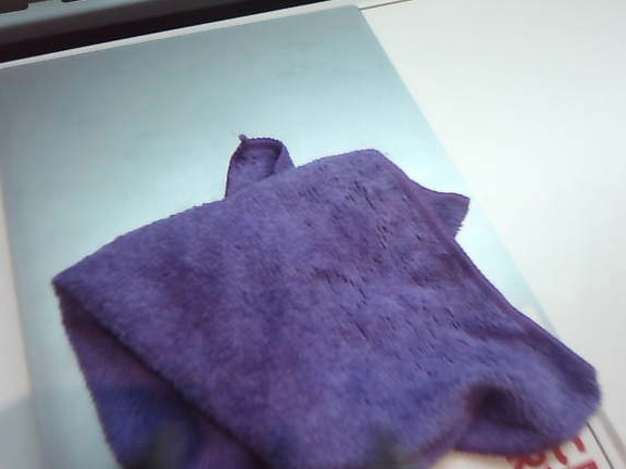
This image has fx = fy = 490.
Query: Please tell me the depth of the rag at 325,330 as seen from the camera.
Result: That's 0.193 m.
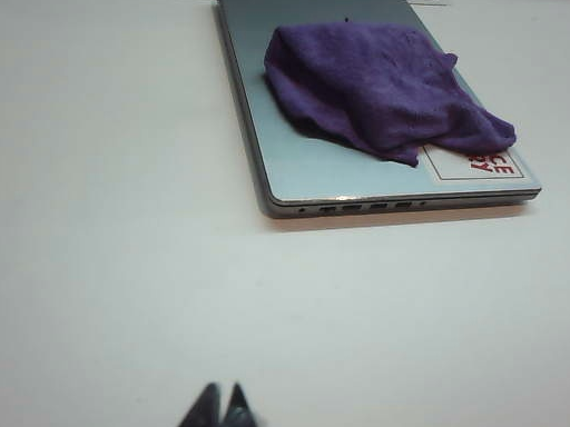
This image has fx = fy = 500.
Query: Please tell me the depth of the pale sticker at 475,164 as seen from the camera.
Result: That's 0.426 m.
